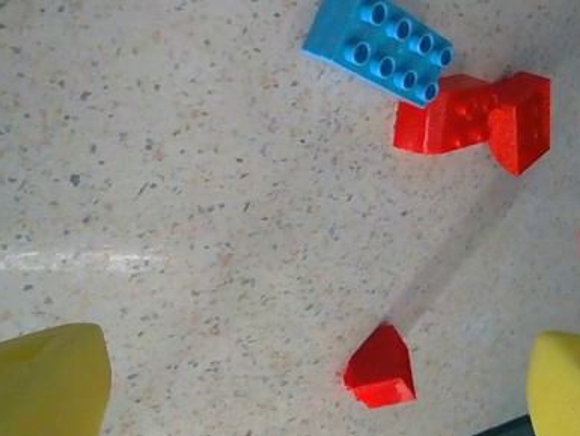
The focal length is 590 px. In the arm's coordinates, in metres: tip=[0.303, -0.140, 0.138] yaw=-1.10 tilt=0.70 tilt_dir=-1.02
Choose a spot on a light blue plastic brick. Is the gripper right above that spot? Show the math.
Light blue plastic brick: at (360, 32)
Going straight down, the gripper lands at: (58, 126)
Offset right in the picture ≈ 0.108 m
Offset up in the picture ≈ 0.018 m
Picture right, in the arm's axes = (cos(yaw), sin(yaw)) = (cos(-1.10), sin(-1.10)) = (0.454, -0.891)
Picture up, in the arm's axes = (-sin(yaw), cos(yaw)) = (0.891, 0.454)
Move = offset right × picture right + offset up × picture up = 0.108 × (0.454, -0.891) + 0.018 × (0.891, 0.454) = (0.065, -0.088) m
New position = tip + move = (0.303, -0.140) + (0.065, -0.088) = (0.368, -0.228) m
Length of the move = √(0.065² + (-0.088)²) = 0.109 m
Lined up (within 0.02 m)? 0.109 ≥ 0.02, so no
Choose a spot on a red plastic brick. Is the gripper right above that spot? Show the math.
Red plastic brick: at (377, 377)
Going straight down, the gripper lands at: (58, 126)
Offset right in the picture ≈ 0.131 m
Offset up in the picture ≈ -0.174 m
Picture right, in the arm's axes = (cos(yaw), sin(yaw)) = (cos(-1.10), sin(-1.10)) = (0.454, -0.891)
Picture up, in the arm's axes = (-sin(yaw), cos(yaw)) = (0.891, 0.454)
Move = offset right × picture right + offset up × picture up = 0.131 × (0.454, -0.891) + (-0.174) × (0.891, 0.454) = (-0.096, -0.196) m
New position = tip + move = (0.303, -0.140) + (-0.096, -0.196) = (0.207, -0.336) m
Length of the move = √((-0.096)² + (-0.196)²) = 0.218 m
Lined up (within 0.02 m)? 0.218 ≥ 0.02, so no
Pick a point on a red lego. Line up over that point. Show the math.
Red lego: at (505, 113)
Going straight down, the gripper lands at: (58, 126)
Offset right in the picture ≈ 0.213 m
Offset up in the picture ≈ -0.041 m (as if seen from straight overhead; perspective puts the point's pixel above the landing spot)
Picture right, in the arm's axes = (cos(yaw), sin(yaw)) = (cos(-1.10), sin(-1.10)) = (0.454, -0.891)
Picture up, in the arm's axes = (-sin(yaw), cos(yaw)) = (0.891, 0.454)
Move = offset right × picture right + offset up × picture up = 0.213 × (0.454, -0.891) + (-0.041) × (0.891, 0.454) = (0.060, -0.208) m
New position = tip + move = (0.303, -0.140) + (0.060, -0.208) = (0.363, -0.348) m
Length of the move = √(0.060² + (-0.208)²) = 0.216 m
Lined up already (within 0.02 m)? 0.216 ≥ 0.02, so no
